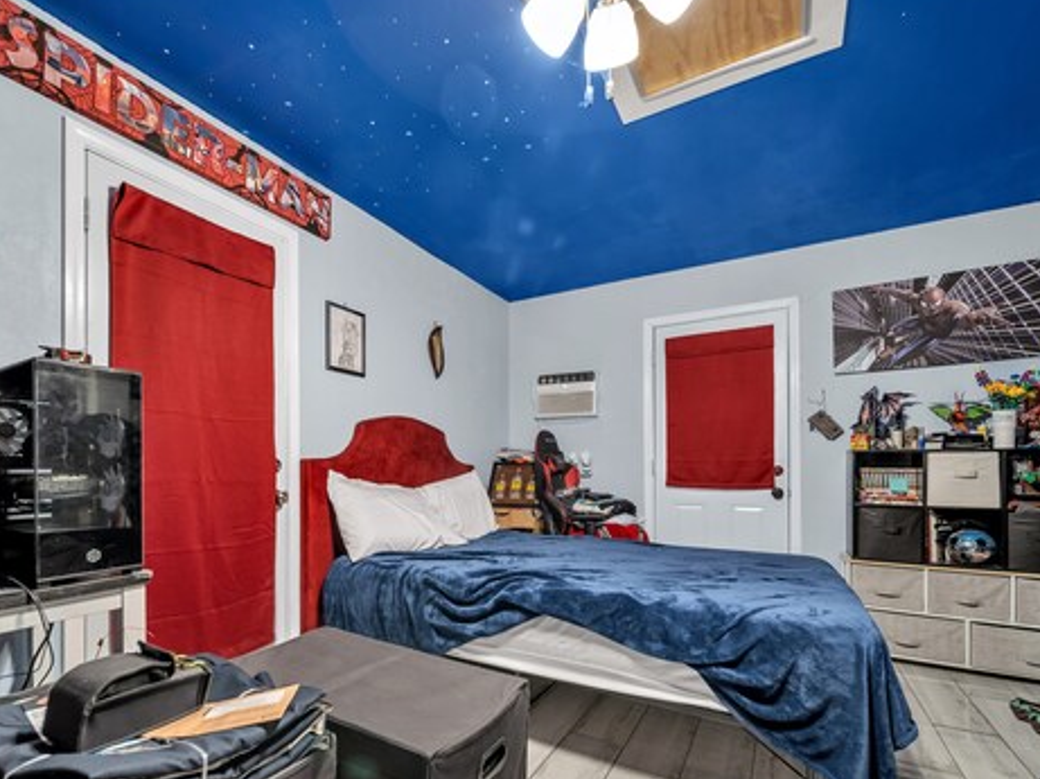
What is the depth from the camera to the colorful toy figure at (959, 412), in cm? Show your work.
Opposite edges: (927, 406), (987, 420)
Actual size across the view ~ 34.6 cm
Apparent size = sqrt((987 - 927)**2 + (420 - 406)**2) = 62 px
Focal length ~ 530 px
Distance = focal length * actual size / apparent size = 530 * 34.6 / 62 = 295.8 cm
